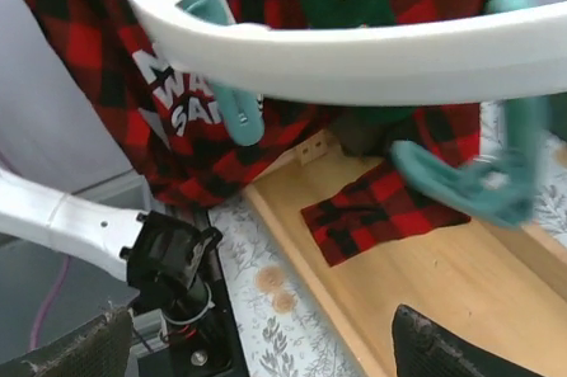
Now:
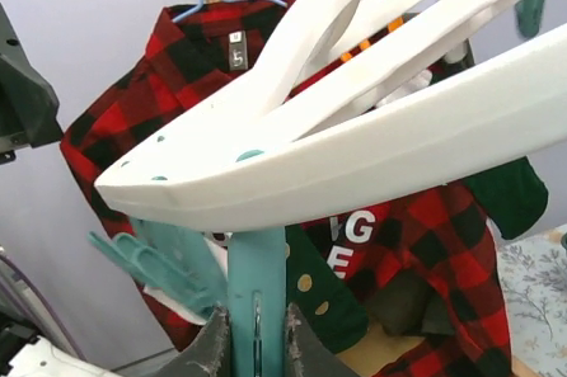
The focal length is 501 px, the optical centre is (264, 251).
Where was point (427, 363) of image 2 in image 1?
[388, 182]
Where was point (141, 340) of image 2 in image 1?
[87, 166]
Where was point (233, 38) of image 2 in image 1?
out of view
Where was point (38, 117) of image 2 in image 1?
out of view
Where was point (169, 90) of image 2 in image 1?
out of view
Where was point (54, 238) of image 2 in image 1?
out of view
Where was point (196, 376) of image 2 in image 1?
on the gripper
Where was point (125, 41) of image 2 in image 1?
out of view
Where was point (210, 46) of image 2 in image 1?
out of view
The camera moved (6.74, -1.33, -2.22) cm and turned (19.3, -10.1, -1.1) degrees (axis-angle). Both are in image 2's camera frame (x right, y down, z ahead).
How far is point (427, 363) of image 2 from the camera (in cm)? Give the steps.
In image 1: (388, 182)
Lens distortion: small
Without the rotation = (388, 182) rotated by (-19.3, 10.1, 1.1) degrees = (490, 358)
Parallax in x = 490 - 427 = 63 px
Pixels from centre = 490 - 264 = 226 px
Depth = (focal length · move right - pixels from centre · move ahead) / parallax = (501 · 6.74 - 226 · (-2.22)) / 63 = (3376.74 - (-501.72)) / 63 = 3878.46 / 63 = 61.6 cm
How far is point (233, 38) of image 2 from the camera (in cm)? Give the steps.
In image 1: out of view, so can't triangulate
Depth by eye ≈ 46.7 cm
